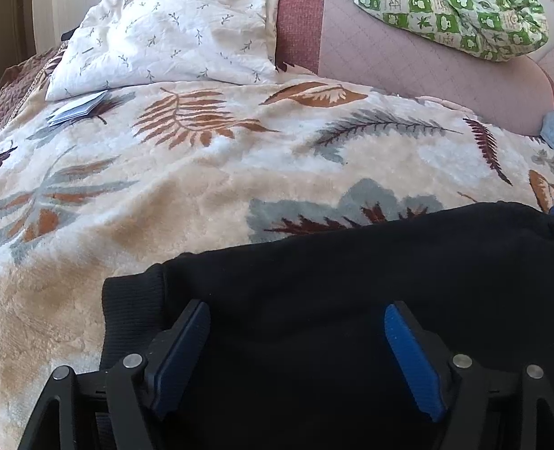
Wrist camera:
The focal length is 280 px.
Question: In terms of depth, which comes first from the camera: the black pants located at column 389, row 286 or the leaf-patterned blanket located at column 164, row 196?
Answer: the black pants

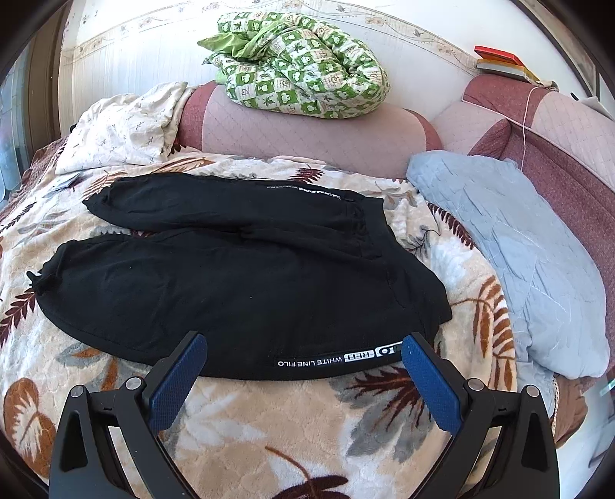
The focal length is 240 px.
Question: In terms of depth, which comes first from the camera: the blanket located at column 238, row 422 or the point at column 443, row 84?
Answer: the blanket located at column 238, row 422

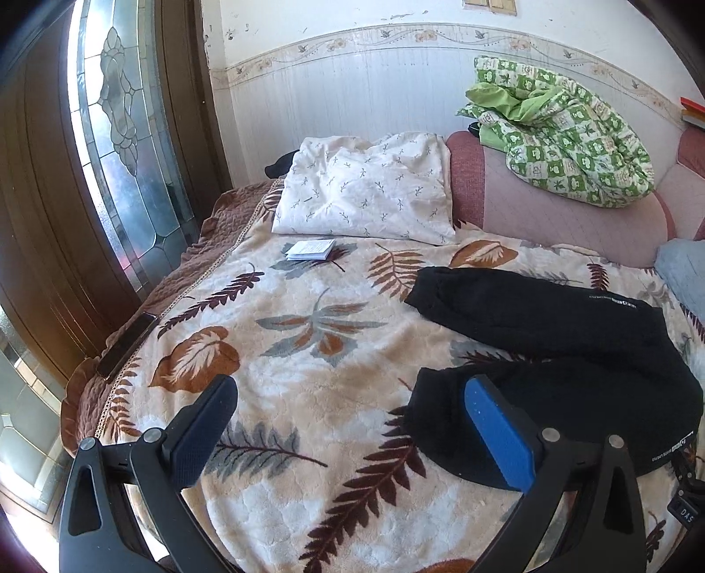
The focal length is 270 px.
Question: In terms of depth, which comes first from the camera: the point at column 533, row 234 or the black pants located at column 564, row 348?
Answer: the black pants located at column 564, row 348

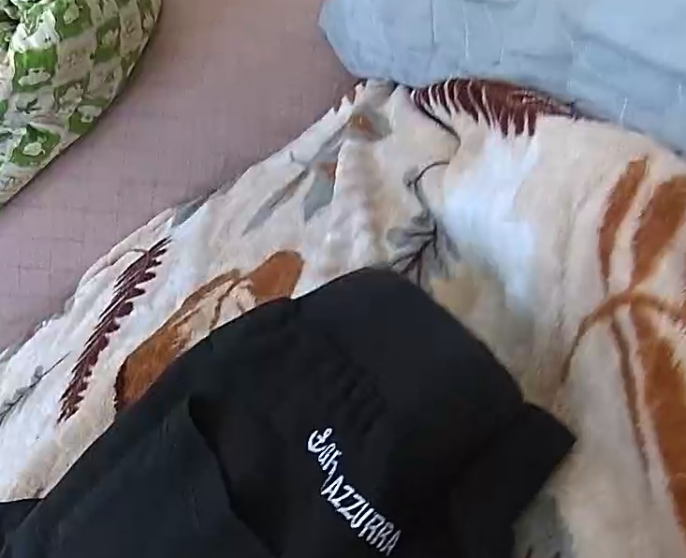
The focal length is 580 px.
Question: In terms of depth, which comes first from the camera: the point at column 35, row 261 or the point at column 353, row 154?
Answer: the point at column 353, row 154

